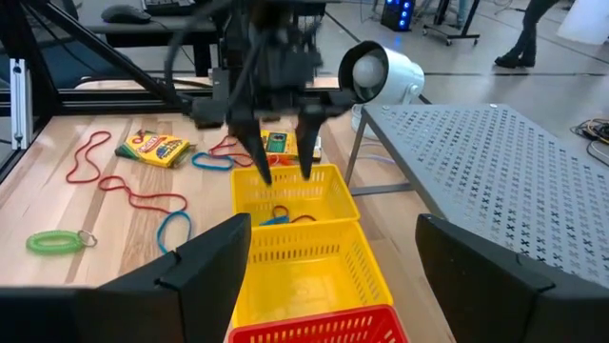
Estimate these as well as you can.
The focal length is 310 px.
Prompt: For the fingers to point straight at the red basket @ (x=364, y=324), how much horizontal and vertical travel is needed? Roughly is fine. Reply in plain English.
Response: To center the red basket @ (x=364, y=324) on the tool axis, the gripper moves 2 inches right and 7 inches down.

Prompt: What's the along-axis gap between the gripper tips and the yellow basket @ (x=314, y=275)? Roughly is fine. Reply in plain English.
Response: Along the tool axis, the yellow basket @ (x=314, y=275) sits beyond the tool tip by 8 inches.

Prompt: Depth reading at the red basket @ (x=364, y=324)? Roughly is fine. Reply in plain English.
Response: The camera is separated from the red basket @ (x=364, y=324) by 12 inches.

